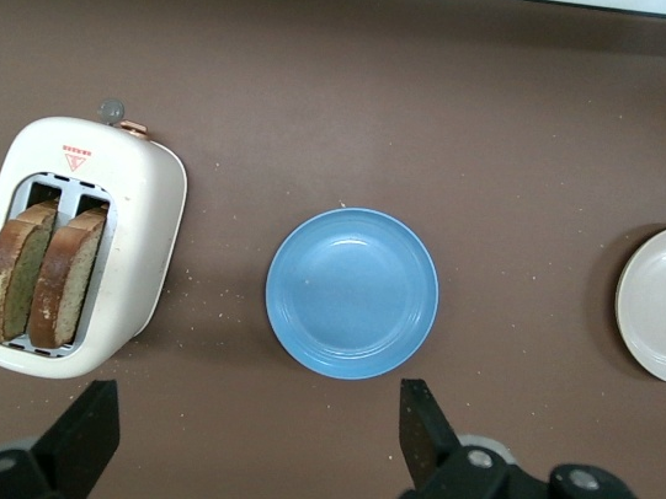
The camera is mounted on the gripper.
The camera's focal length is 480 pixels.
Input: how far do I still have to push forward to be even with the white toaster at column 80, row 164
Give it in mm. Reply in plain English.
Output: 236 mm.
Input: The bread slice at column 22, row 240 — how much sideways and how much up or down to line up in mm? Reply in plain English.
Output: Just 187 mm left and 23 mm up.
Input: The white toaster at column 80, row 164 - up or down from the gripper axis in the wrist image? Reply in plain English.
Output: Up.
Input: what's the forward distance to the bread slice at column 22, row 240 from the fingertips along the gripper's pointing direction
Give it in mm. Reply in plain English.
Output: Around 185 mm forward.
